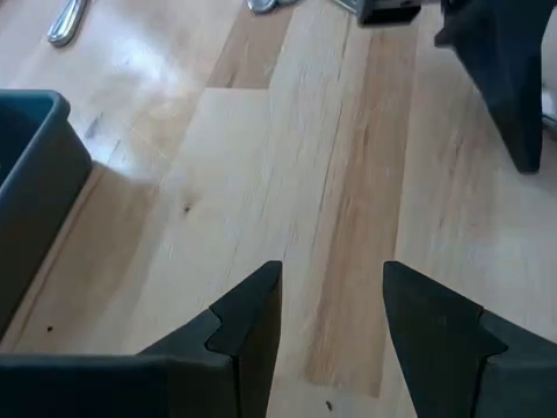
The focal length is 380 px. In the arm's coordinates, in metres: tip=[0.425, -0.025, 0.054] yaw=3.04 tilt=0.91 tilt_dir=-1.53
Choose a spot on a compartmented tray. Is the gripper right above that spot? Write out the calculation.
Compartmented tray: pixel (11, 239)
Where the gripper would land: (350, 327)
Offset right in the picture ≈ -0.157 m
Offset up in the picture ≈ 0.041 m
Picture right, in the arm's axes = (cos(yaw), sin(yaw)) = (cos(3.04), sin(3.04)) = (-0.995, 0.101)
Picture up, in the arm's axes = (-sin(yaw), cos(yaw)) = (-0.101, -0.995)
Move = offset right · picture right + offset up · picture up = -0.157 · (-0.995, 0.101) + 0.041 · (-0.101, -0.995) = (0.152, -0.057) m
Goal = tip + move = (0.425, -0.025) + (0.152, -0.057) = (0.577, -0.082) m
Distance to move = √(0.152² + (-0.057)²) = 0.162 m
Lined up (within 0.02 m)? 0.162 ≥ 0.02, so no
